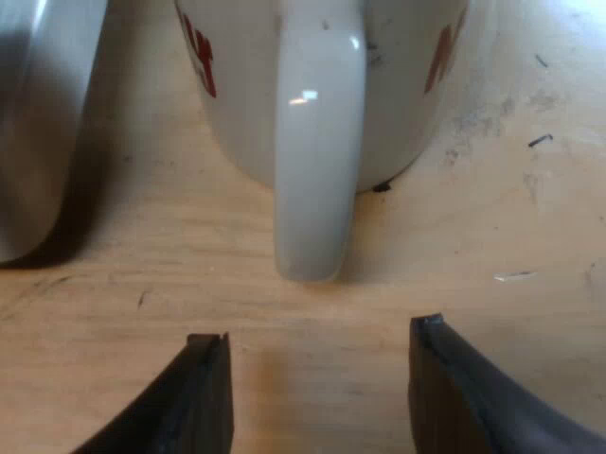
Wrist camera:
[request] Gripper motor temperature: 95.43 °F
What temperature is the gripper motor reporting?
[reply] The gripper motor is reporting 95.43 °F.
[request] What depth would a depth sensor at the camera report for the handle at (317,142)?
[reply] 11.1cm
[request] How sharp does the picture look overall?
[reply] Slightly soft and grainy
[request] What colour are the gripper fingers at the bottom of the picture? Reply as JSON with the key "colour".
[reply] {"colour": "black"}
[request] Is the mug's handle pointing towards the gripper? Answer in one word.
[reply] Yes
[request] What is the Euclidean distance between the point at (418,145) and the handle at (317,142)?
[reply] 9.0cm
